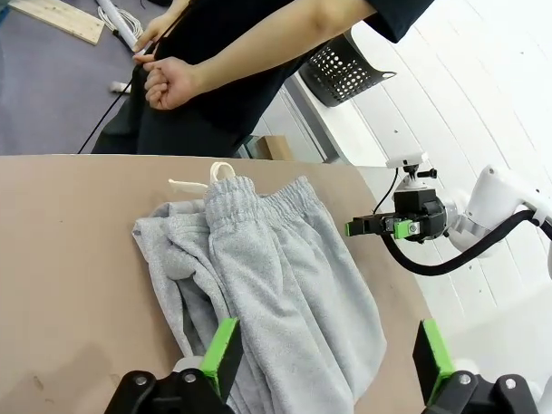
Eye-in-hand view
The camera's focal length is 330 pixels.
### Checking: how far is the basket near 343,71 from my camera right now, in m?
0.926

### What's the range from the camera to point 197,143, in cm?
60.4

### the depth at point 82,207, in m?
0.232

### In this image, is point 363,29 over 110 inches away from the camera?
Nope

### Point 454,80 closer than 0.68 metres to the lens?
Nope

